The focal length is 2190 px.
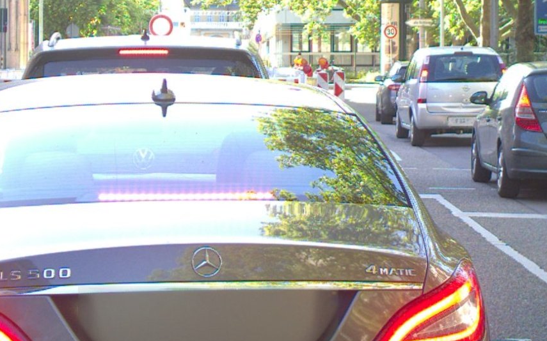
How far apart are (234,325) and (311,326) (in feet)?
0.73

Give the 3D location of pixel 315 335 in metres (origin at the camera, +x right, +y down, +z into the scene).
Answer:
(0.11, 0.43, 5.77)

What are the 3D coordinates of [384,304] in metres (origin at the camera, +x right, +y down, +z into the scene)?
(0.30, 0.36, 5.89)

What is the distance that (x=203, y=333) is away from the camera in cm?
578

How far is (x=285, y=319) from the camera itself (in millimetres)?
5753

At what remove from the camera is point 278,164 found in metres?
7.57

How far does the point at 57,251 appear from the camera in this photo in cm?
573

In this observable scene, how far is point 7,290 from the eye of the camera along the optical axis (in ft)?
18.6

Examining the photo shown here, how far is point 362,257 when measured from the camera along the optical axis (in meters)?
5.84

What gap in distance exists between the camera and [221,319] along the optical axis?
5730 millimetres

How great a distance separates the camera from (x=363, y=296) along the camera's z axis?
5793 millimetres

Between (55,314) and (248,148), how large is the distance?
6.64 feet

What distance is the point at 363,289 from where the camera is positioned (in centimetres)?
581

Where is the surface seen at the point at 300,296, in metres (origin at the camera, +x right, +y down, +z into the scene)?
(0.07, 0.33, 5.79)
